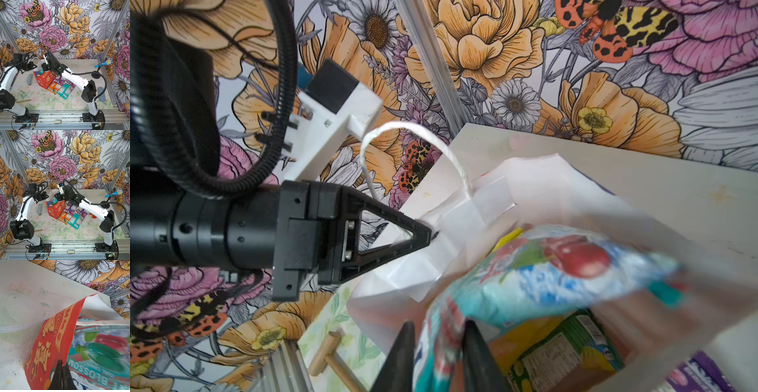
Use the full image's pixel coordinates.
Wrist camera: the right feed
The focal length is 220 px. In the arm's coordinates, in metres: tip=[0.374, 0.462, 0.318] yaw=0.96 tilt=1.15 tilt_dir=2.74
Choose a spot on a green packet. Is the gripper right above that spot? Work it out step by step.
Green packet: pixel (568, 346)
Spot straight below the gripper: (435, 333)
Gap right in the picture: about 0.061 m
Gap up in the picture: about 0.014 m (measured in the arm's xy plane; from this camera angle, the point appears below the landing spot)
Picture right, in the arm's axes = (cos(yaw), sin(yaw)) = (cos(0.96), sin(0.96)) = (0.574, 0.819)
Picture up, in the arm's axes = (-sin(yaw), cos(yaw)) = (-0.819, 0.574)
Move = gap right * picture right + gap up * picture up = 0.061 * (0.574, 0.819) + 0.014 * (-0.819, 0.574) = (0.024, 0.058) m
Target = tip + move = (0.374, 0.462) + (0.024, 0.058) = (0.398, 0.520) m
Distance to move = sqrt(0.024^2 + 0.058^2) = 0.063 m
Lined up (within 0.02 m)? 0.063 >= 0.02, so no
